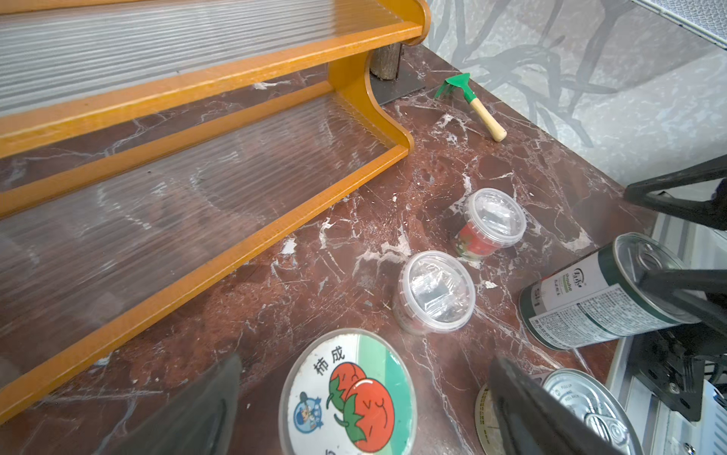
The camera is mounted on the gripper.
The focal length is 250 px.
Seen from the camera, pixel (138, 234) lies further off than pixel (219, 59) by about 3 inches.
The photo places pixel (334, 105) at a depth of 17 inches.
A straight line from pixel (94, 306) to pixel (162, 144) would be 7 inches long.
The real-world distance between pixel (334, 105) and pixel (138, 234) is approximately 13 inches.
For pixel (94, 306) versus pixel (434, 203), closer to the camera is pixel (94, 306).
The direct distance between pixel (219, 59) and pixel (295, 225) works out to 6 inches.
